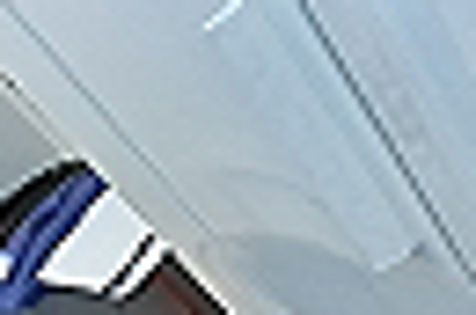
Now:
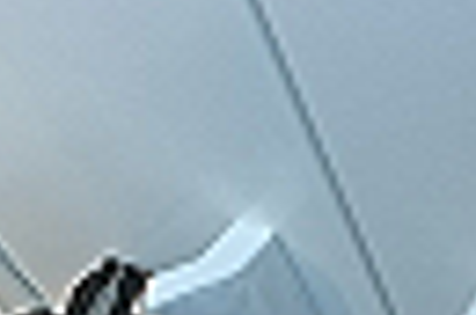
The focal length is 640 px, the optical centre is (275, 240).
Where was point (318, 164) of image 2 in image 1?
out of view
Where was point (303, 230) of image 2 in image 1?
out of view
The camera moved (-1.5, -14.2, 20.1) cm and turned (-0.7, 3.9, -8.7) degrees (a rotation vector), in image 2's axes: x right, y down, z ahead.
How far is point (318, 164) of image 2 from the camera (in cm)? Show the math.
Match in image 1: out of view, so can't triangulate
Depth by eye ≈ 12.2 cm
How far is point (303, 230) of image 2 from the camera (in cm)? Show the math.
Match in image 1: out of view, so can't triangulate
Depth by eye ≈ 14.0 cm
